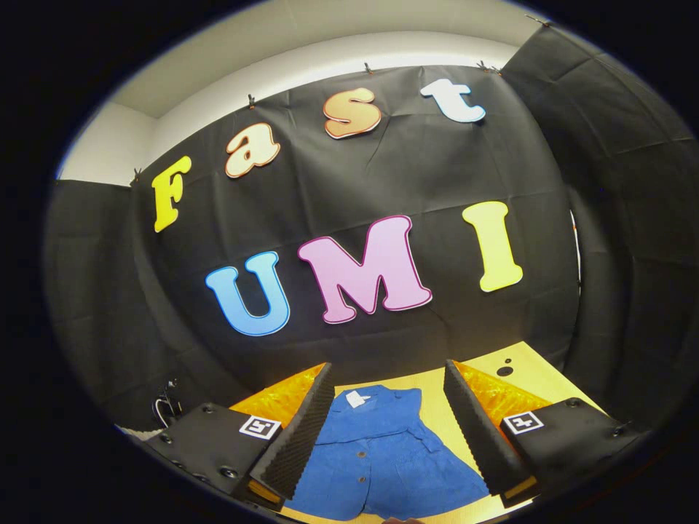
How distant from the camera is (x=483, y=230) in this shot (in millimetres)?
662

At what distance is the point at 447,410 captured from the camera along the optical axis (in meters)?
0.503

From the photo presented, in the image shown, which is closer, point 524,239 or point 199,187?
point 524,239

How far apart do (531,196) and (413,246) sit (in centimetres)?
51.2

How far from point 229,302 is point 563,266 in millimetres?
1277

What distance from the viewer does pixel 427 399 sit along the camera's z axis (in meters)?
0.589

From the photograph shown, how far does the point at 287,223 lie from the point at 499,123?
2.992 feet

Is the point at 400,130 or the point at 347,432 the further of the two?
the point at 400,130

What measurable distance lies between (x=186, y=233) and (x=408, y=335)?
0.931m

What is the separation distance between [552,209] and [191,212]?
4.544 ft

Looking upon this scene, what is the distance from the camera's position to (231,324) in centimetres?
78.5

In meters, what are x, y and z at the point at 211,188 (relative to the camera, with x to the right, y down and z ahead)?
(-0.545, -0.321, 0.752)

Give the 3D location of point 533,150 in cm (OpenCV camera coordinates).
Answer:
(70.0, -52.0, 60.7)

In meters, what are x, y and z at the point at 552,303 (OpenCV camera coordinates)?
(0.771, 0.182, 0.636)

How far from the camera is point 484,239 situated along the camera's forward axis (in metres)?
0.663

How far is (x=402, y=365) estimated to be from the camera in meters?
0.766

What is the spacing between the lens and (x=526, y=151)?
2.013 ft

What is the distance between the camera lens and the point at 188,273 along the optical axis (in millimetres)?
753

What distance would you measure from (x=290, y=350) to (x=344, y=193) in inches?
25.72

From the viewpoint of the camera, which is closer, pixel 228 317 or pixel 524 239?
pixel 524 239

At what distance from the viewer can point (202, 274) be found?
766mm
